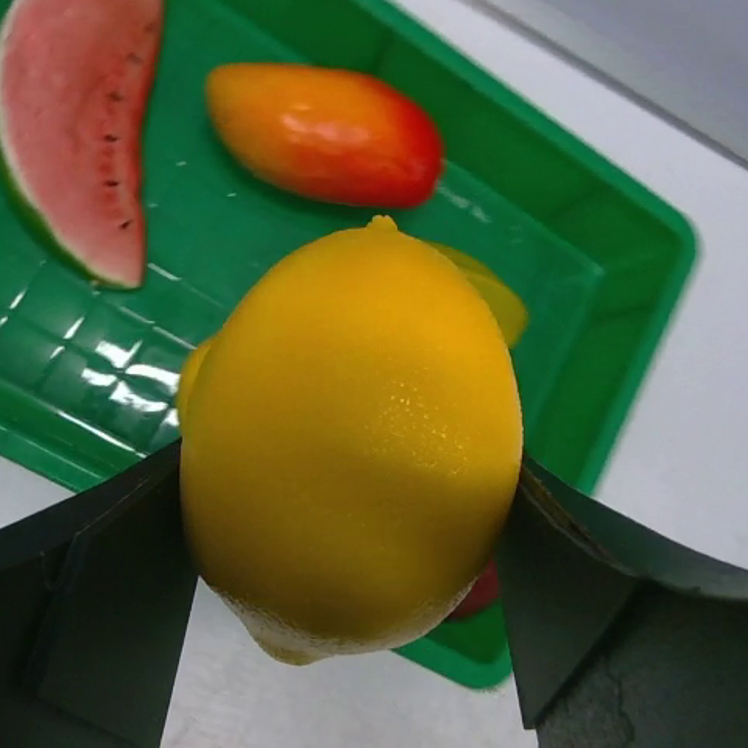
Input: A curtain drawn across the picture starting from the left side would cover which first, the yellow lemon @ x=349, y=438 or the watermelon wedge @ x=69, y=131?
Output: the watermelon wedge
Input: A person stands in front of the camera, facing it. Which of their hands, right or left, is farther from the tray @ x=622, y=298?
Output: right
Input: If a waterline drawn on the image rose steadily from its bottom edge, which of the yellow lemon @ x=349, y=438 or the watermelon wedge @ x=69, y=131 would it reach last?
Output: the watermelon wedge
Input: If the red-orange mango @ x=328, y=131 and the yellow lemon @ x=349, y=438 swapped places, would the red-orange mango @ x=328, y=131 end up farther from the camera than it is now?
Output: no
Input: With only the camera's flash as light, would the red-orange mango @ x=328, y=131 receive more flash light than the yellow lemon @ x=349, y=438?
Output: no
Input: To drag the tray @ x=622, y=298 toward the middle of the image, which side of it do you hold, left or right?
Output: left
